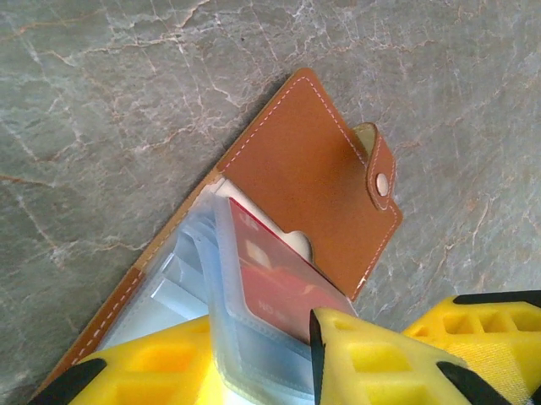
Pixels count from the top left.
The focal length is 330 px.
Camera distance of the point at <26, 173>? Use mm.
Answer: Approx. 90 millimeters
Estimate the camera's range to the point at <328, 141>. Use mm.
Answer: Approx. 147 millimeters
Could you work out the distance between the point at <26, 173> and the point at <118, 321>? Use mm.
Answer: Approx. 52 millimeters
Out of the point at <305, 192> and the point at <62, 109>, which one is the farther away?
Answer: The point at <305, 192>
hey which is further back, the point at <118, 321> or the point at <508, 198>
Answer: The point at <508, 198>
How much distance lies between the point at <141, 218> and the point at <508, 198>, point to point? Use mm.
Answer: Approx. 333 millimeters
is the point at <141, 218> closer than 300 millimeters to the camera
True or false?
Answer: True
